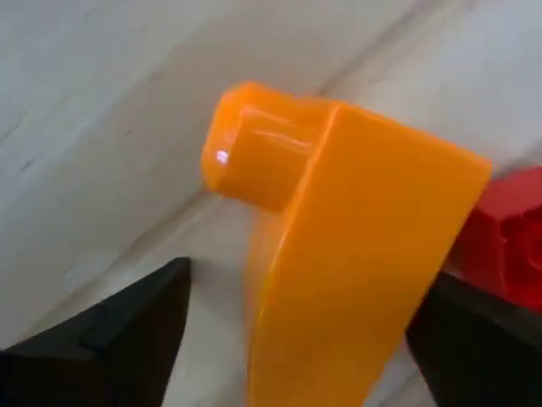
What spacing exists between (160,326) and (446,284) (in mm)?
66

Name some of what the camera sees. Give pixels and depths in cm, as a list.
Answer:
- red block [540,244]: 9.8 cm
- orange block [349,226]: 7.4 cm

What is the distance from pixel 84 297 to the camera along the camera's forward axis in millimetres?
107

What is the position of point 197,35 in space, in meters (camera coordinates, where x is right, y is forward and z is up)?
(-0.018, 0.090, 0.041)

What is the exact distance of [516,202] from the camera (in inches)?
3.67

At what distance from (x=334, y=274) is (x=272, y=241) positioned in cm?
1.5

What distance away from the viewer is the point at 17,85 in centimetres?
8.7

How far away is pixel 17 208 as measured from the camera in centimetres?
9.6

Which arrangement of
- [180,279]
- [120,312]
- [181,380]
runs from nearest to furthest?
[120,312] → [180,279] → [181,380]

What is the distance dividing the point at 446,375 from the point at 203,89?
8.9cm

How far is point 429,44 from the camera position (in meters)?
0.10

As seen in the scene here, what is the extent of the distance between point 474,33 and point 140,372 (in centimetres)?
11.7

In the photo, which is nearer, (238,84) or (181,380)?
(238,84)

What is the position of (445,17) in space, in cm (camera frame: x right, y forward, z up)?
(4.6, 9.8, 4.9)

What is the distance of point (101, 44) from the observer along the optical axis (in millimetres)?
87

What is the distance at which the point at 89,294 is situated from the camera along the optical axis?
107mm

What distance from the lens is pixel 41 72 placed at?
0.09 m

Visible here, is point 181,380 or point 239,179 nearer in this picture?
point 239,179
